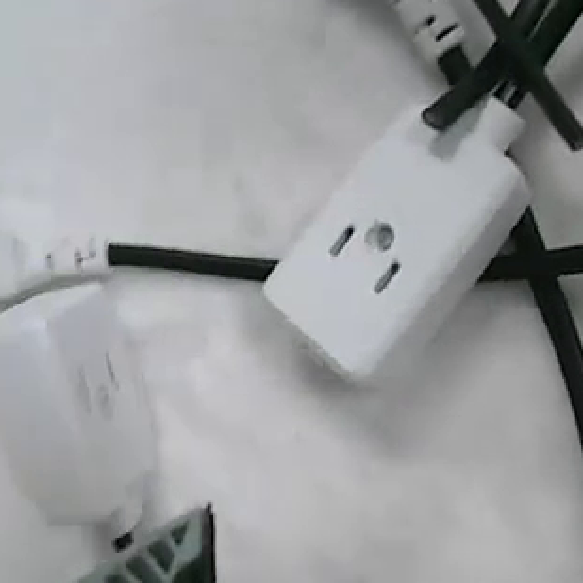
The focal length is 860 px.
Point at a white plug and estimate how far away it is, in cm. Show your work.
Position in the image: (416, 223)
Endpoints: (314, 350), (507, 108)
Span in the image = √((507 − 314)² + (350 − 108)²) = 310 px
True span ≈ 5.2 cm
Distance from the camera = focal length × true span / span in the image = 860 × 5.2 / 310 = 14.4 cm
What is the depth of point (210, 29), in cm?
17.0
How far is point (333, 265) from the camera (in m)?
0.151
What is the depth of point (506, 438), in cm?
16.6
